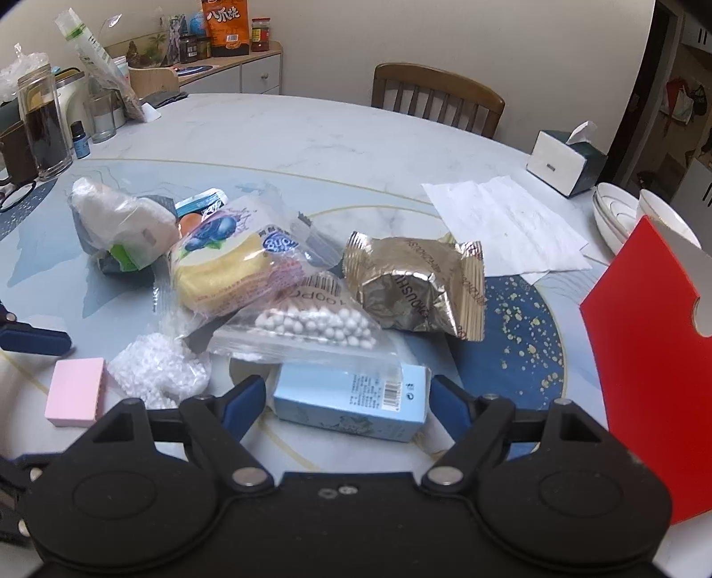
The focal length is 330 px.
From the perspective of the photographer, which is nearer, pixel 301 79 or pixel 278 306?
pixel 278 306

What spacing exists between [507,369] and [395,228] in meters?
0.152

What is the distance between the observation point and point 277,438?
158mm

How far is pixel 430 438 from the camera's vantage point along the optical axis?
166mm

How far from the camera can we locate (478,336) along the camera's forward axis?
0.550ft

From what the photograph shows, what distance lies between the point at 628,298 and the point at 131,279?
376mm

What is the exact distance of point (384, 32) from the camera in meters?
0.842

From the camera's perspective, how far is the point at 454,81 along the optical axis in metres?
0.877

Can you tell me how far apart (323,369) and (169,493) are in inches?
4.18

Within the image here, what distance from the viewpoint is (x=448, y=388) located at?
115 millimetres

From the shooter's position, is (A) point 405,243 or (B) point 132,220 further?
(A) point 405,243

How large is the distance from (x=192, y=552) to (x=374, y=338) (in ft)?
0.392

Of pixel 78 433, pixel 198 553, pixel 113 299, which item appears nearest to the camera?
pixel 198 553

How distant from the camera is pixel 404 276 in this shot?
0.180 meters

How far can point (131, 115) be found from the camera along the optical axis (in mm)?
439

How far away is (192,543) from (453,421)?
0.307ft

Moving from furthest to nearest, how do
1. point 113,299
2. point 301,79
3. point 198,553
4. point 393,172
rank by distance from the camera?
point 301,79 > point 393,172 > point 113,299 > point 198,553

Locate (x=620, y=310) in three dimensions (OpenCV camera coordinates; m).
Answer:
(0.206, 0.005, 0.189)

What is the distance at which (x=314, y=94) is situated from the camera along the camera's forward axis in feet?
3.505

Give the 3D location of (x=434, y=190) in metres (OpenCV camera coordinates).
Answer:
(0.093, -0.124, 0.339)

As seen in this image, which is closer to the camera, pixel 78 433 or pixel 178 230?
pixel 78 433

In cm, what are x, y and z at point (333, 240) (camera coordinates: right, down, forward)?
(-1.2, -5.1, 26.4)

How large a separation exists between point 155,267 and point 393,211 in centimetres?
21.3
